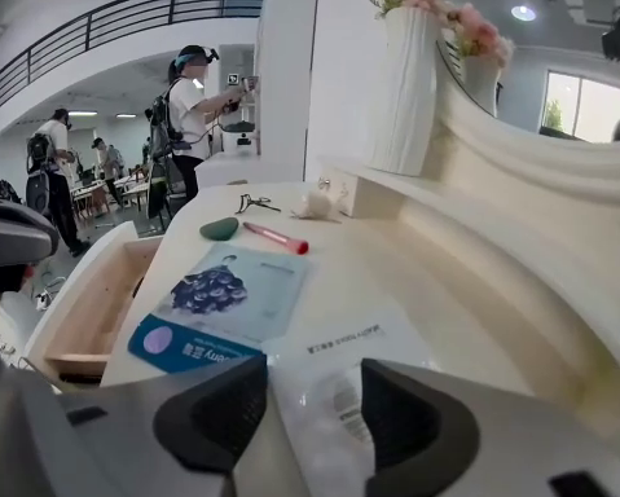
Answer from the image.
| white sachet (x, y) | (339,413) |
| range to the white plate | White plate not visible. |
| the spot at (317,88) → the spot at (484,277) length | 99.7 cm. |
